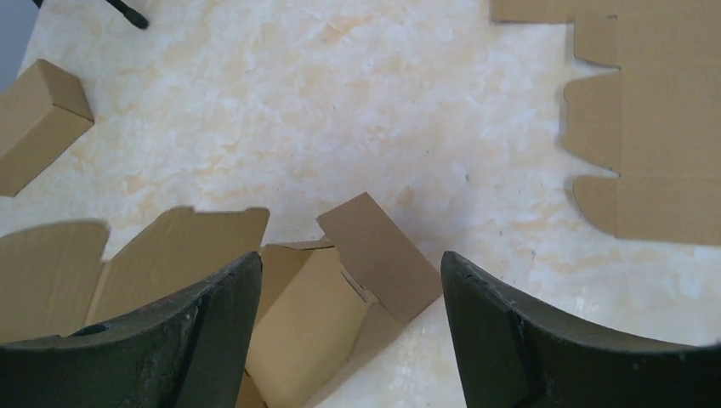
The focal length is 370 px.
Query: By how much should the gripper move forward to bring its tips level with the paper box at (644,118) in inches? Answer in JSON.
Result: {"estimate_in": 6.2}
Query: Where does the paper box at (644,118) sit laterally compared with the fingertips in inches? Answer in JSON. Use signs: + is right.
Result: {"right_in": 9.0}
